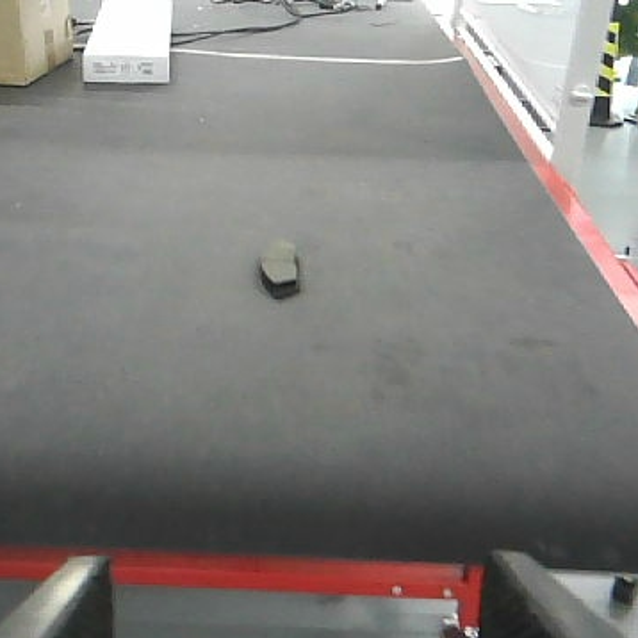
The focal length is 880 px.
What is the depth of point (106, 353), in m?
0.692
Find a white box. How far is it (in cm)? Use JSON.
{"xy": [127, 49], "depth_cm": 145.9}
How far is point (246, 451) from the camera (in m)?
0.587
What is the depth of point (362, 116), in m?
1.332
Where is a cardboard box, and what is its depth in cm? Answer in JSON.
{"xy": [4, 43], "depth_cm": 137.4}
